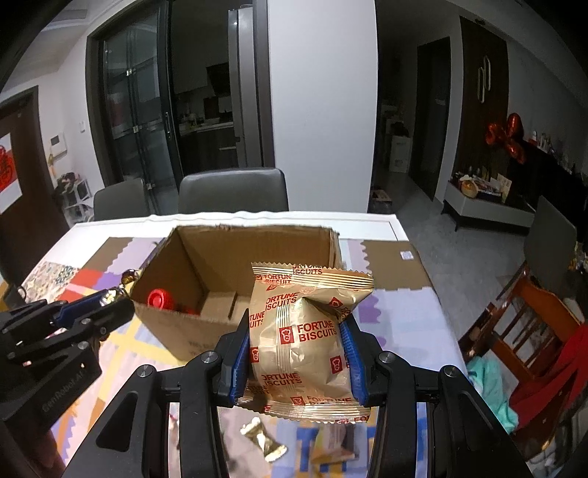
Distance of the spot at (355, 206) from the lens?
About 1.44 meters
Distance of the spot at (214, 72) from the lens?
About 2.46 meters
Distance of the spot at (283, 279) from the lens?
About 0.11 meters
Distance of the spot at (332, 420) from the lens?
About 0.08 meters
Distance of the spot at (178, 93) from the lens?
About 2.62 meters
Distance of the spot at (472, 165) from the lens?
About 1.72 meters
